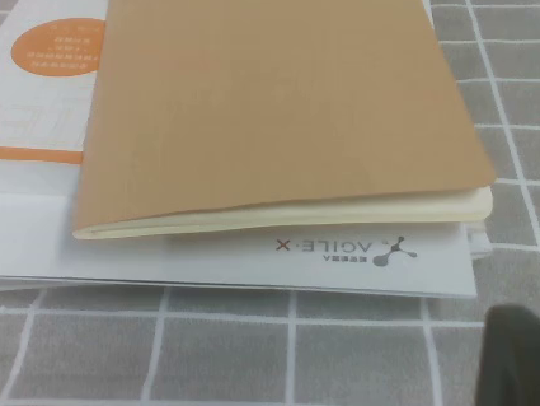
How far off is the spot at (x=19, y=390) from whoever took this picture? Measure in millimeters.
262 millimeters

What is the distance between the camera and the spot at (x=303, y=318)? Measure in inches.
11 inches

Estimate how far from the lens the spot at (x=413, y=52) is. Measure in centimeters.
31 centimeters

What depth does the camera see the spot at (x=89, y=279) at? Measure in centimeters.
27 centimeters

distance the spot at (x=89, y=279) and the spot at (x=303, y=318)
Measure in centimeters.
8 centimeters

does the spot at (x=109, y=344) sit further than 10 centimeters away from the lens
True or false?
true

